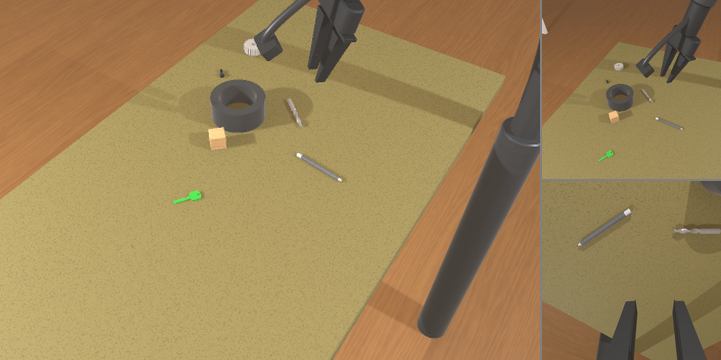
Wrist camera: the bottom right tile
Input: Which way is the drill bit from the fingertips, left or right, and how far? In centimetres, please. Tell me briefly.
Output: Estimate: 7.8 cm right.
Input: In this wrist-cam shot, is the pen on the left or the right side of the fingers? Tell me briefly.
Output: Left, judging by the image.
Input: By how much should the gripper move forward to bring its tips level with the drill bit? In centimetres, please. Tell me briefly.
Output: Roughly 18.1 cm.
